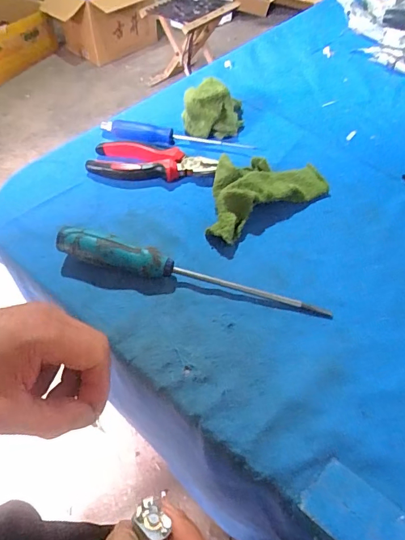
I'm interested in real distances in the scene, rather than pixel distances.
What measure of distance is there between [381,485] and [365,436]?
32mm

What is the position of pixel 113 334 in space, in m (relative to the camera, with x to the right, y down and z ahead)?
(-0.074, 0.054, 0.347)

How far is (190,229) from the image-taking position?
16.56 inches

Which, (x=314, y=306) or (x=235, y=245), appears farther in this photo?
(x=235, y=245)

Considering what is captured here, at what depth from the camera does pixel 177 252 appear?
1.317ft

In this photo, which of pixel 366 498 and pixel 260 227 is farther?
pixel 260 227

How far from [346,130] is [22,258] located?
0.420 meters

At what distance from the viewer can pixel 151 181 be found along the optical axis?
1.534ft

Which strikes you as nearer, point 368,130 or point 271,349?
point 271,349

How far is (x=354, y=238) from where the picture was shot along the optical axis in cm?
42.0

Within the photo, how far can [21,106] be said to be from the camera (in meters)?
1.723

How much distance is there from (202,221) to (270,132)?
0.600ft

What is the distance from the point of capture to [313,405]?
30.9 centimetres

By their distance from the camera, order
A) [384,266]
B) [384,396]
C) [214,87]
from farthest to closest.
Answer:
[214,87] > [384,266] > [384,396]

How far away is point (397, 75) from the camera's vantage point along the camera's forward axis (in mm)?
625

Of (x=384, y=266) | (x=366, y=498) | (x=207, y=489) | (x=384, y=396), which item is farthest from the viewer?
(x=384, y=266)

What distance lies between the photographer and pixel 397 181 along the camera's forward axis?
47.3cm

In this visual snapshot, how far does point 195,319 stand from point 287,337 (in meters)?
0.079

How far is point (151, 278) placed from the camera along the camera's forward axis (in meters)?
0.376

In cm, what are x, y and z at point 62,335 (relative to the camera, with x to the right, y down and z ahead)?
(-8.7, 4.1, 25.7)

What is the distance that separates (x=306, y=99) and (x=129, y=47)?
5.368ft

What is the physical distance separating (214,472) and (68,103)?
5.785ft

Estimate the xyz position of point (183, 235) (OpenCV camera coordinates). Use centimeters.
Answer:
(-1.9, -3.4, 41.6)
